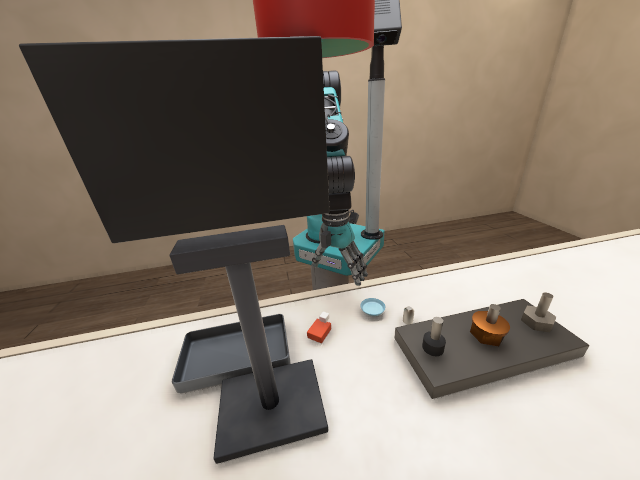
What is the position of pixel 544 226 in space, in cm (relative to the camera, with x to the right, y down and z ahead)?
(253.9, -15.3, 301.1)

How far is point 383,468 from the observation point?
0.35 metres

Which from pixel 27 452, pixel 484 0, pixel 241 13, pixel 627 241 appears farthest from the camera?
pixel 484 0

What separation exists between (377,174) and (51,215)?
289.4cm

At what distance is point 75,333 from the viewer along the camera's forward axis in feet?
6.41

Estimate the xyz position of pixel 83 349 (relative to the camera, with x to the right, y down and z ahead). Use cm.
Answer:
(-49.8, 23.0, 56.0)

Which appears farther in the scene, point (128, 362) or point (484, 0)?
point (484, 0)

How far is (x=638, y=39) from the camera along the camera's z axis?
2122 millimetres

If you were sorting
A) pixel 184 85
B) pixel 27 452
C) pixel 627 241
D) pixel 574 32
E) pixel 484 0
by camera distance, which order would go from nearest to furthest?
pixel 184 85 → pixel 27 452 → pixel 627 241 → pixel 484 0 → pixel 574 32

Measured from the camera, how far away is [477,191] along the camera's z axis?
10.504 feet

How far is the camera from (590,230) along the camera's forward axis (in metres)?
2.64

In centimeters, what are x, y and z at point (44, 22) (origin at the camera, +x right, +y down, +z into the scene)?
(-187.5, -148.0, 181.2)

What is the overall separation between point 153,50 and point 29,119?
285.3 centimetres

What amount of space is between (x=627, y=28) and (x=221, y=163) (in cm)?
363.5

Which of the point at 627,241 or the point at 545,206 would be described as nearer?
the point at 627,241

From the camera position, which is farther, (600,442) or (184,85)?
(600,442)

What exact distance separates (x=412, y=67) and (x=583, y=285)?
8.140ft

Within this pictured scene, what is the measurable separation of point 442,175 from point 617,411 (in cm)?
294.3

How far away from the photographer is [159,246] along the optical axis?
264.6cm

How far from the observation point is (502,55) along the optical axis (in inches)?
101.36

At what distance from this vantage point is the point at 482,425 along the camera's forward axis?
15.21 inches

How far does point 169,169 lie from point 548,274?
86.9 cm

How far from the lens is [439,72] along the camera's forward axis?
2515 mm
